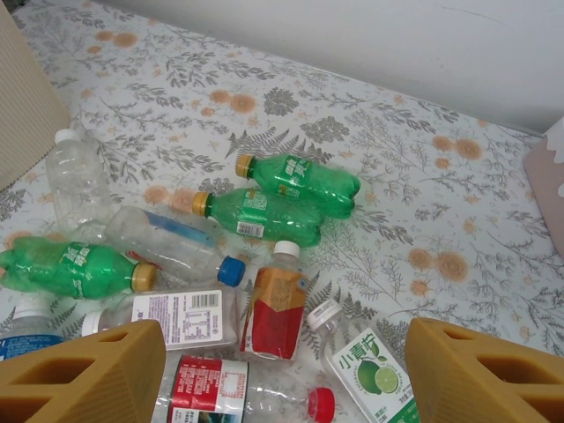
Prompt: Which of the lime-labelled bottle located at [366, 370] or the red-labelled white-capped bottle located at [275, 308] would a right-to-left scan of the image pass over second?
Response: the red-labelled white-capped bottle

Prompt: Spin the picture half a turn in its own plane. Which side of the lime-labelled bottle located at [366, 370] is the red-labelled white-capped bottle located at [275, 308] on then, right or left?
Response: right

